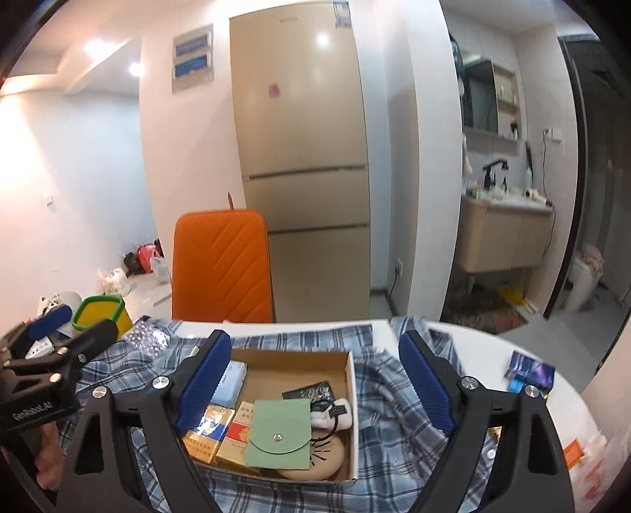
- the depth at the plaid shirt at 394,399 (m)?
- I'd say 0.252 meters.
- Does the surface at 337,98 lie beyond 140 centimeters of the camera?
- No.
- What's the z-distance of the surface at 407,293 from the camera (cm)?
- The surface at 407,293 sits about 126.6 centimeters away.
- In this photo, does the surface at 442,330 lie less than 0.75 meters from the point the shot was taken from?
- Yes.
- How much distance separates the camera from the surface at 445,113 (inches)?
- 32.1 inches or so.
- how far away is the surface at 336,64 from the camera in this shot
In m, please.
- Approximately 0.696 meters.
